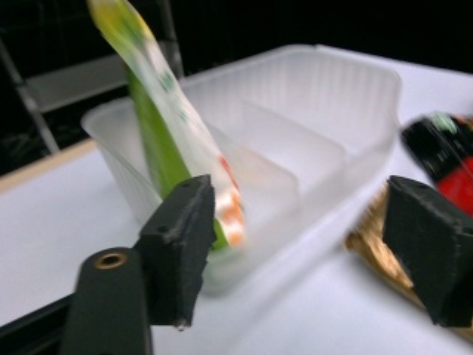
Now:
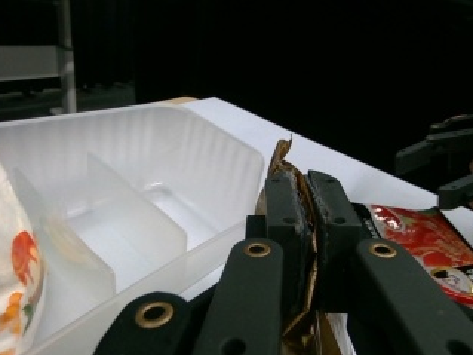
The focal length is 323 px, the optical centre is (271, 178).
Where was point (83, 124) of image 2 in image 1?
[236, 77]
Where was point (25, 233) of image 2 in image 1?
[222, 158]
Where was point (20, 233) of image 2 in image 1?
[220, 157]
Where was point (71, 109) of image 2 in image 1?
hidden
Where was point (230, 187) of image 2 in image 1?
[366, 115]
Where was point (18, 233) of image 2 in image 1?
[219, 156]
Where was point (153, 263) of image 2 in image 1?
[309, 186]
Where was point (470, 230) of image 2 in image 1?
out of view
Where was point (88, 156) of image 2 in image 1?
[242, 103]
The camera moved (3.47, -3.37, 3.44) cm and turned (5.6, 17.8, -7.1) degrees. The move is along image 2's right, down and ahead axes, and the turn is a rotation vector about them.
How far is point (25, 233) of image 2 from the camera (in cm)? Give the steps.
Match in image 1: (222, 158)
Lens distortion: small
Corrected for the turn = (222, 158) rotated by (-5.6, -17.8, 7.1) degrees = (112, 176)
Parallax in x = 112 - 25 = 87 px
Pixels from centre = 112 - 271 = -159 px
Depth = (focal length · move right - pixels from centre · move ahead) / parallax = (323 · 3.47 - (-159) · 3.44) / 87 = (1120.81 - (-546.96)) / 87 = 1667.77 / 87 = 19.2 cm
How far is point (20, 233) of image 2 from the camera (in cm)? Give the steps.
Match in image 1: (220, 157)
Lens distortion: small
Corrected for the turn = (220, 157) rotated by (-5.6, -17.8, 7.1) degrees = (110, 175)
Parallax in x = 110 - 20 = 90 px
Pixels from centre = 110 - 271 = -161 px
Depth = (focal length · move right - pixels from centre · move ahead) / parallax = (323 · 3.47 - (-161) · 3.44) / 90 = (1120.81 - (-553.84)) / 90 = 1674.65 / 90 = 18.6 cm
